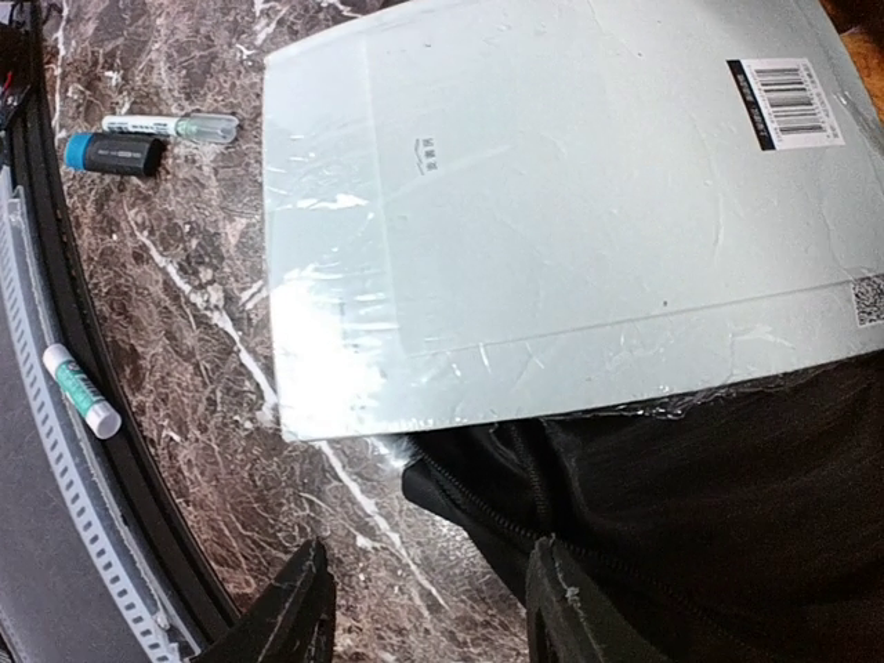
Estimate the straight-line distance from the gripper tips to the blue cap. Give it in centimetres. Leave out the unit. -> 33.7
